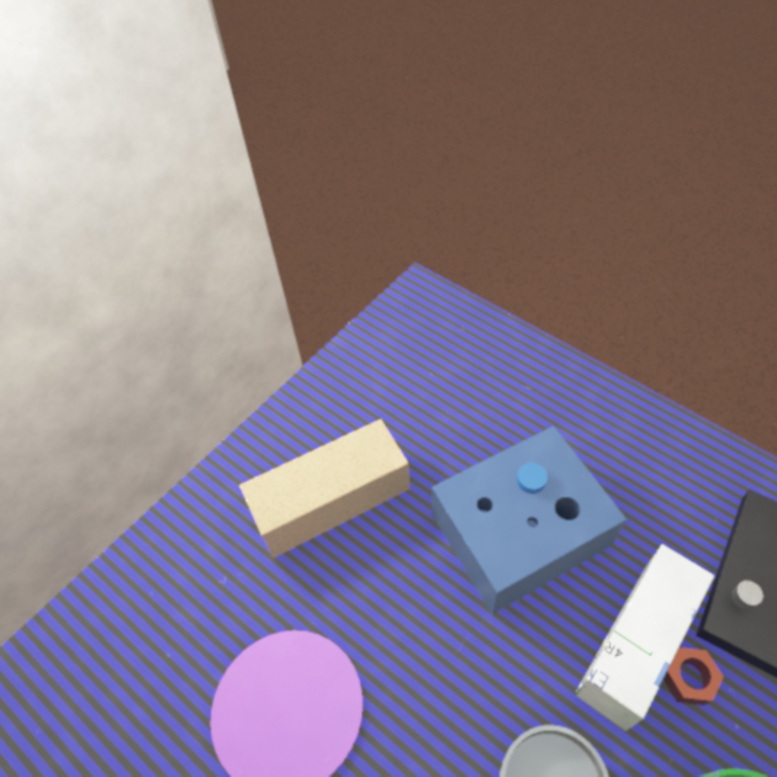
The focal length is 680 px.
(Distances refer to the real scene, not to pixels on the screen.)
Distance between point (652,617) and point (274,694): 0.262 meters
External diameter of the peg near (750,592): 0.017 meters
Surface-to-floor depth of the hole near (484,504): 0.023 meters
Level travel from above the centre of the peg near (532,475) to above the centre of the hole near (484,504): 0.041 meters
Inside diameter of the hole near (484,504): 0.012 meters
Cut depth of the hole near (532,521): 0.007 meters
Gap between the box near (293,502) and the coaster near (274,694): 0.059 meters
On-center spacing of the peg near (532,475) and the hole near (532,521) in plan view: 0.033 meters
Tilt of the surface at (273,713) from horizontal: 0°
